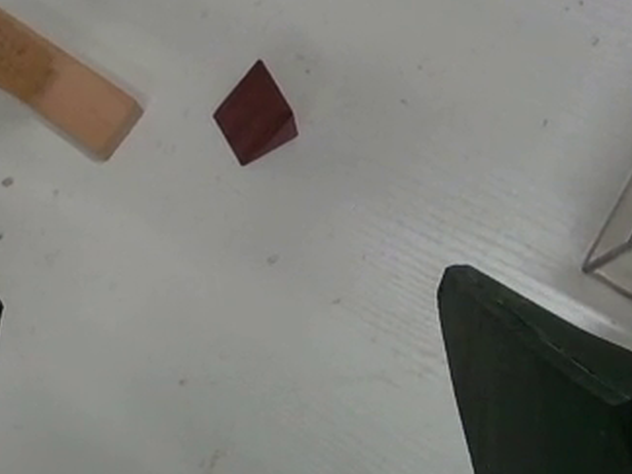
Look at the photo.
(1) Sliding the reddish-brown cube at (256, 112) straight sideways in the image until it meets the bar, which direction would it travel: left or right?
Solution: Left.
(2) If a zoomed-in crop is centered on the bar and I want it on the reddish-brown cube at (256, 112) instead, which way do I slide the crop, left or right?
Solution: Right.
